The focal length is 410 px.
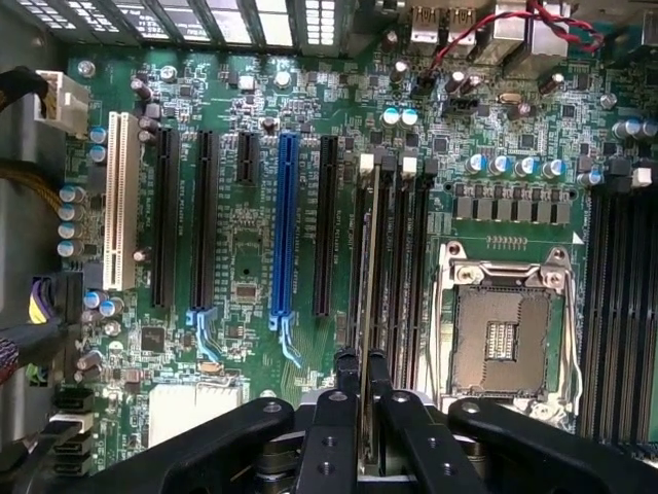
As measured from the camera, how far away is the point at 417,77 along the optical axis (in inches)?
7.63

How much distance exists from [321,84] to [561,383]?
201 mm

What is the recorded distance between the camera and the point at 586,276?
213 mm

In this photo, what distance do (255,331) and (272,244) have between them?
0.152ft

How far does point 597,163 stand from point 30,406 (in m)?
0.32

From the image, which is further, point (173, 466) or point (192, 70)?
point (192, 70)

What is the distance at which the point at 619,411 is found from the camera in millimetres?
213

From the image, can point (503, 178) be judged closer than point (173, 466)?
No

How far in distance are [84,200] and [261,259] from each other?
0.312 feet

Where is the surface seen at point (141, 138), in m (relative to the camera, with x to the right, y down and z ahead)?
(-0.091, -0.055, 0.196)

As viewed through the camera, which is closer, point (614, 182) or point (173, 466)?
point (173, 466)

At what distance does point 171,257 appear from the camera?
0.674 feet

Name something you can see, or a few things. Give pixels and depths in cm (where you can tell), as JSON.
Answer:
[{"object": "ram", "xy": [368, 257]}, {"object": "empty CPU socket", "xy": [504, 336], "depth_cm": 21.1}]

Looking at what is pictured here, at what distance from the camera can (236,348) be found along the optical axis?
210 mm

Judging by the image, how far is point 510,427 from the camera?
0.09 m

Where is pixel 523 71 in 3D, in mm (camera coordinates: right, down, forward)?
(98, -90, 201)

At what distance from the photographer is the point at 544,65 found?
0.19 metres

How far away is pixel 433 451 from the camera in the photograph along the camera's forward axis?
83 mm
